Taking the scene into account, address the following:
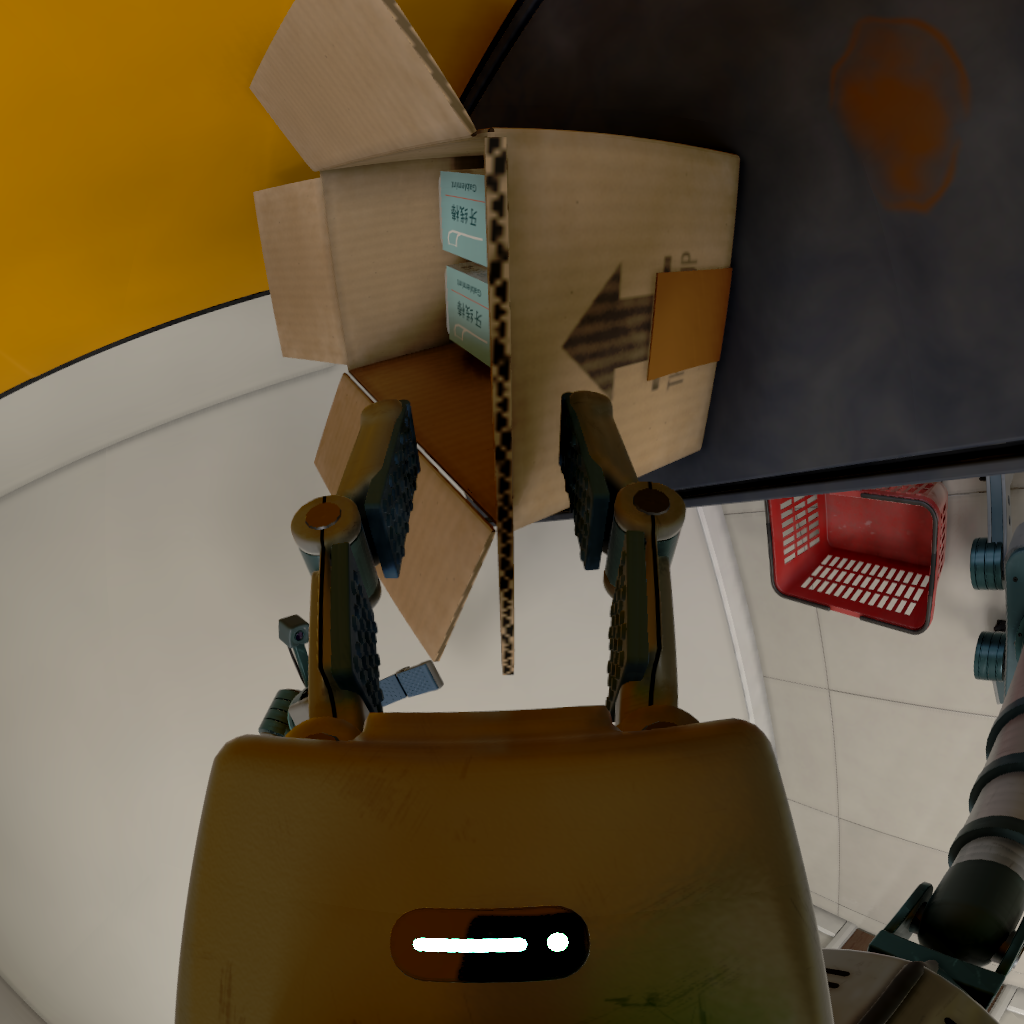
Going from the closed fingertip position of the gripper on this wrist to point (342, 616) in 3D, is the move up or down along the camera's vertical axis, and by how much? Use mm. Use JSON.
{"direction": "down", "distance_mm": 31}

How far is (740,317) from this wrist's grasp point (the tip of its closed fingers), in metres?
0.162

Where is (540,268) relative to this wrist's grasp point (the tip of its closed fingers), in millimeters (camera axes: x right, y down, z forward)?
(16, -67, 24)

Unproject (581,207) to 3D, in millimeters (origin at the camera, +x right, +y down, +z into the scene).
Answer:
(24, -103, 154)

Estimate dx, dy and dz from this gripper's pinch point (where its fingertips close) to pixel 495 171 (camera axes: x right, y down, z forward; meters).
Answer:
(0.004, -0.042, -0.063)

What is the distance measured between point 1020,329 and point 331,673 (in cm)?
22.4

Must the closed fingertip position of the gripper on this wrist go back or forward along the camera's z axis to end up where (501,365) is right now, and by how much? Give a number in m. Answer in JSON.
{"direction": "back", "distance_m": 0.041}

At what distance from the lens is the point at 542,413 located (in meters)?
0.195

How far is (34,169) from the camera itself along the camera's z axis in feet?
0.582

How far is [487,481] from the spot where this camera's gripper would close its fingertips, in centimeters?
11.1

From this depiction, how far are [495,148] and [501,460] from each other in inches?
2.42

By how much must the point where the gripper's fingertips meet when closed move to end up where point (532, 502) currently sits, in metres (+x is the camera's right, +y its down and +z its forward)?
(0.015, 0.010, 0.082)

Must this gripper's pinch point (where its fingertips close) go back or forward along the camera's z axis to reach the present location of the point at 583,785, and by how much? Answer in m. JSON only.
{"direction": "back", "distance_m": 0.086}

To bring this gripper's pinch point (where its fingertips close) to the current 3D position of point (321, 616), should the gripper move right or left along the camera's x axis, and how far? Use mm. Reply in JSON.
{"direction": "left", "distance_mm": 27}

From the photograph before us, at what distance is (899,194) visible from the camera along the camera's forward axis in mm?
127

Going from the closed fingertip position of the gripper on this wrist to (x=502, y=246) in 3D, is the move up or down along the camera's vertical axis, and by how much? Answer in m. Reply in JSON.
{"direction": "up", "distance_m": 0.032}

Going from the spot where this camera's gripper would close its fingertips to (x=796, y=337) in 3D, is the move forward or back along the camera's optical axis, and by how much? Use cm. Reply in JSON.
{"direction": "forward", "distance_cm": 6.1}

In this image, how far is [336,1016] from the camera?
0.100 ft

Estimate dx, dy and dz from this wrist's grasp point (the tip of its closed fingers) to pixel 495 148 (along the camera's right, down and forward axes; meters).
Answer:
(0.004, -0.046, -0.066)
